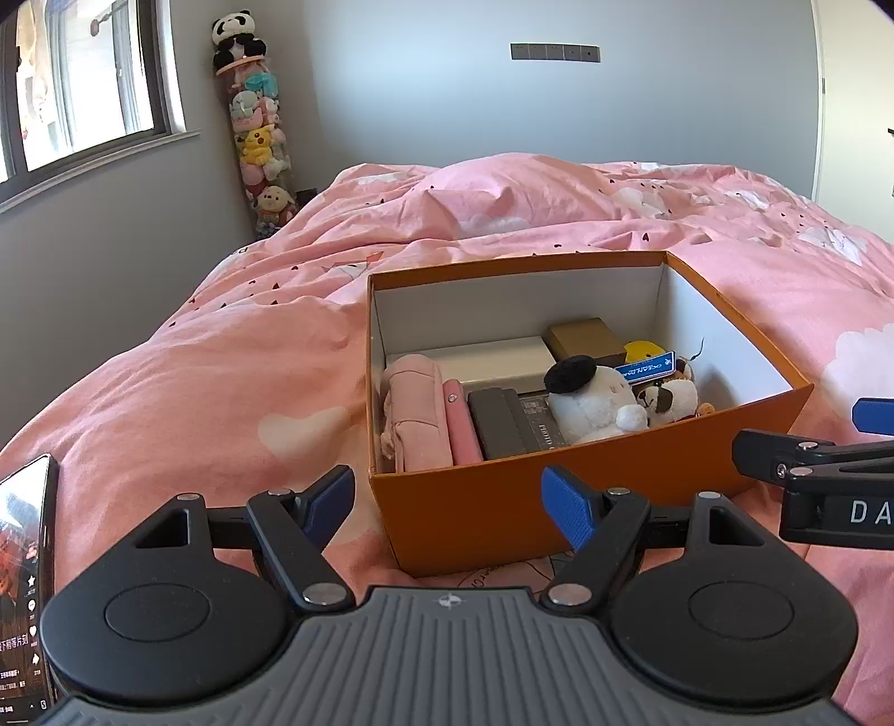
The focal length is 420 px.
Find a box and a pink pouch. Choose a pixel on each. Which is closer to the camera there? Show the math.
Box: at (476, 515), depth ~ 20.5 cm
Pink pouch: at (414, 437), depth ~ 24.0 cm
Compare the depths: 20.5 < 24.0
Closer to the camera: box
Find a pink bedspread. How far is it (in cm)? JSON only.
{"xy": [243, 396], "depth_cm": 25.4}
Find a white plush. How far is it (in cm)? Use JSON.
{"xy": [603, 409], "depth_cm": 26.3}
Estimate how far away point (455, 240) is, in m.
0.687
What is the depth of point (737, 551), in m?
0.062
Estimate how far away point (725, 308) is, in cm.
29.8
